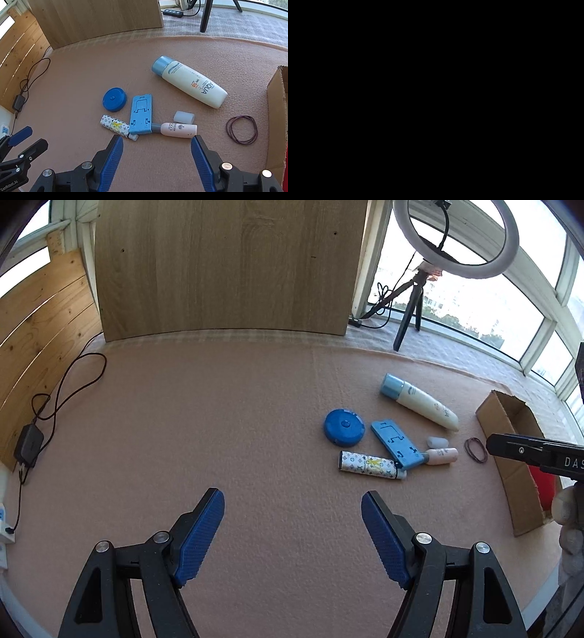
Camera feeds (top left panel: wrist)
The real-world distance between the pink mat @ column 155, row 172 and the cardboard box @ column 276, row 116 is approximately 20.4 cm.
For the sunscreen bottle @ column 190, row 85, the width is 4.3 cm.
